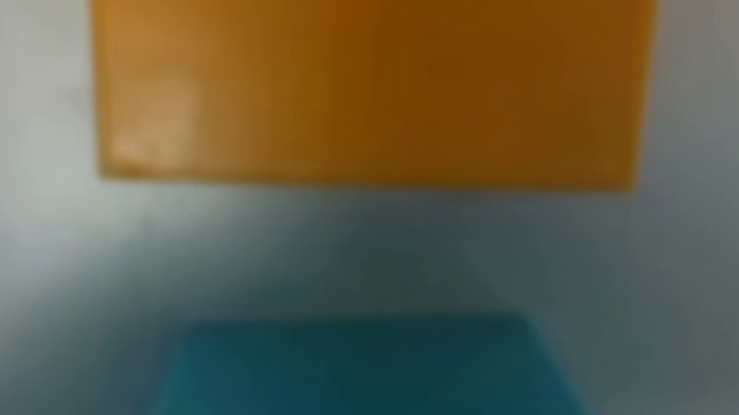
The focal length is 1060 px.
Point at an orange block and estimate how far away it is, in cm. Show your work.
Pixel: (370, 34)
Endpoints: (95, 36), (650, 36)
Size in pixels = 650 − 95 = 555 px
True size ≈ 4.6 cm
Depth = focal length × true size ÷ size in pixels = 1060 × 4.6 ÷ 555 = 8.8 cm
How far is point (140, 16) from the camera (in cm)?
8.8
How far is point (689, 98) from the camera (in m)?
0.115
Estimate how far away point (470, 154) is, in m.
0.091
